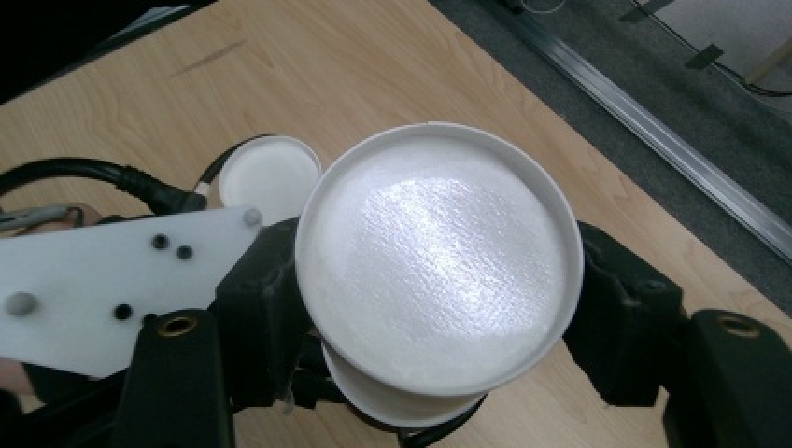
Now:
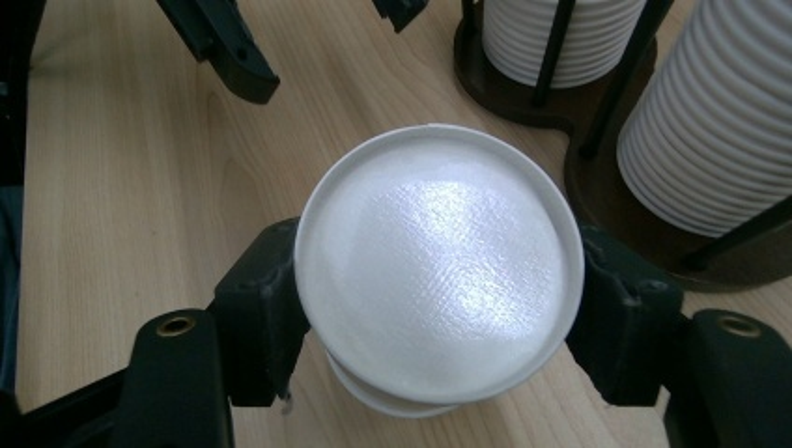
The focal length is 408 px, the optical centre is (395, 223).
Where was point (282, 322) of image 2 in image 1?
on the gripper
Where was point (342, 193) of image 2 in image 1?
moved
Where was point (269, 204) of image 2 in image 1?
hidden
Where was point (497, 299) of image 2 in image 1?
moved
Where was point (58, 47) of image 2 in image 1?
out of view
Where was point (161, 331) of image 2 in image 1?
on the gripper
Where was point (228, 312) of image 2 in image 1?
on the gripper
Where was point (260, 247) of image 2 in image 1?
on the gripper
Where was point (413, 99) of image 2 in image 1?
hidden
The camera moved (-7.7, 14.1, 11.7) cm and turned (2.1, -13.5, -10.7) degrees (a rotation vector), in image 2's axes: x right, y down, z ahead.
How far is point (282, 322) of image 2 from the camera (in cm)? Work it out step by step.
Match in image 1: it moves with the camera, so can't triangulate
Depth ~ 7.5 cm
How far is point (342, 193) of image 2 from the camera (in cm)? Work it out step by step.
Match in image 1: it moved, so can't triangulate
Depth ~ 8.4 cm
